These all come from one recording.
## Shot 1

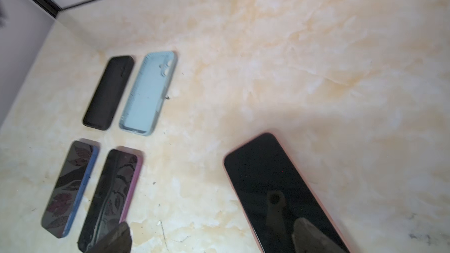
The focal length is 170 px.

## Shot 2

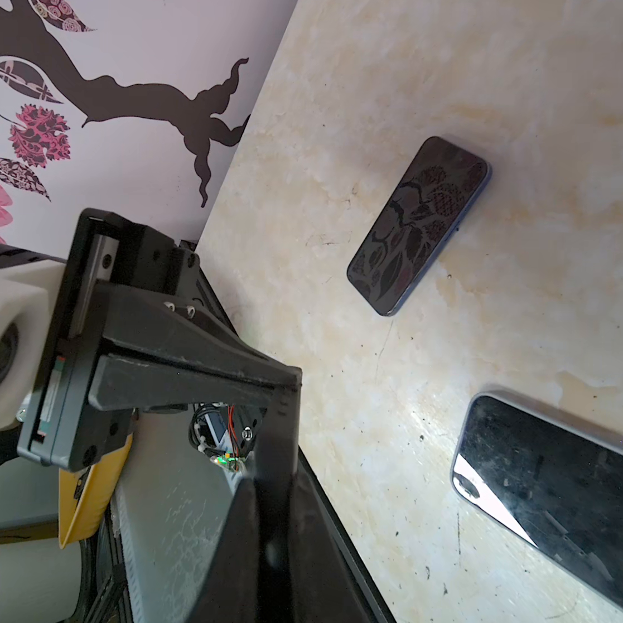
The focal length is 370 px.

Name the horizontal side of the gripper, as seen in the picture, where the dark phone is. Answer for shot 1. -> Left
